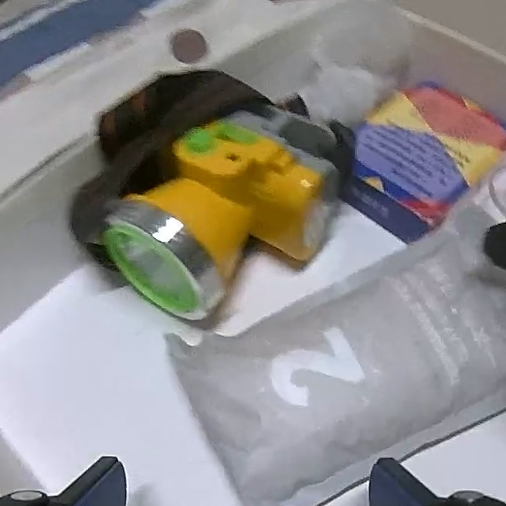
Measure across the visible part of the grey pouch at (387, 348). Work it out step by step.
Actual span ~ 6.7 cm
Edges: (351, 278), (435, 441)
Span in the image = sqrt((435 - 351)**2 + (441 - 278)**2) = 183 px
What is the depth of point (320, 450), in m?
0.180
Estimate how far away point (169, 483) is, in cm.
19.1
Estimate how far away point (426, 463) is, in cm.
18.9
